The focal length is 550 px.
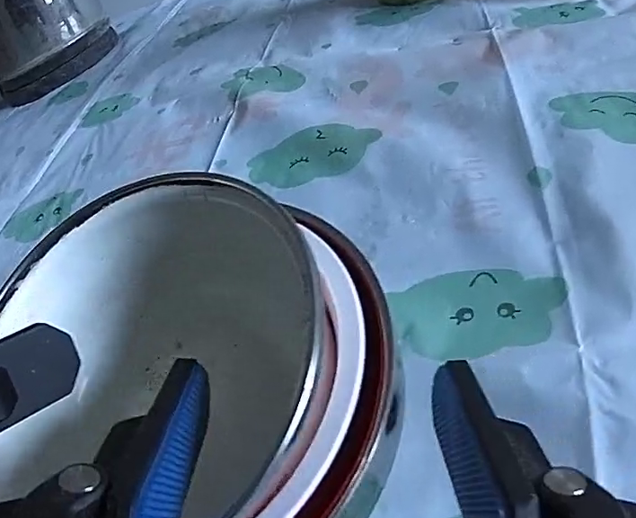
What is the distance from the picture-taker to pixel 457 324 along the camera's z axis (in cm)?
17.9

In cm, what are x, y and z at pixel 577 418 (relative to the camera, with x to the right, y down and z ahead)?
(7.4, 4.6, 14.1)

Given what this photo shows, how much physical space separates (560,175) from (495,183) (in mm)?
28

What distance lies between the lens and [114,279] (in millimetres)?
155

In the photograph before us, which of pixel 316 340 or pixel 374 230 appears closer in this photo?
pixel 316 340

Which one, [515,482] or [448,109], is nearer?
[515,482]

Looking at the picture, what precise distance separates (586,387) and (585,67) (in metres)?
0.191

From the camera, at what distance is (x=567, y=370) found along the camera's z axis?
152 mm

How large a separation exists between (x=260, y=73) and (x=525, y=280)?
0.824ft

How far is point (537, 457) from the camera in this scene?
85mm

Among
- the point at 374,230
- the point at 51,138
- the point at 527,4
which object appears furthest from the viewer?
the point at 51,138

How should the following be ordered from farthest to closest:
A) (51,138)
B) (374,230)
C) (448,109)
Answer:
1. (51,138)
2. (448,109)
3. (374,230)

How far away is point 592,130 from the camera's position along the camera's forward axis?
22.3 centimetres

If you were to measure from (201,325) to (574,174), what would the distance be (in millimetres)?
159

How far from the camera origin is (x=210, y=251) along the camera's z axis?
0.146 metres

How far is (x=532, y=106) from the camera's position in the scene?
24.8cm

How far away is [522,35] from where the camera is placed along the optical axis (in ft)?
0.983

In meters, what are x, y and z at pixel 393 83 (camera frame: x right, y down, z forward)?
(0.043, -0.099, 0.300)

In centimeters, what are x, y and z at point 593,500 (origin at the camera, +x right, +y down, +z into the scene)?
(4.1, 3.7, 7.0)

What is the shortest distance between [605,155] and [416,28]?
187 mm

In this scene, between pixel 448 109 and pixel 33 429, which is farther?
pixel 448 109

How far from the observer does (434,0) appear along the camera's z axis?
0.380m

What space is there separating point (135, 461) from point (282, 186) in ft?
0.655
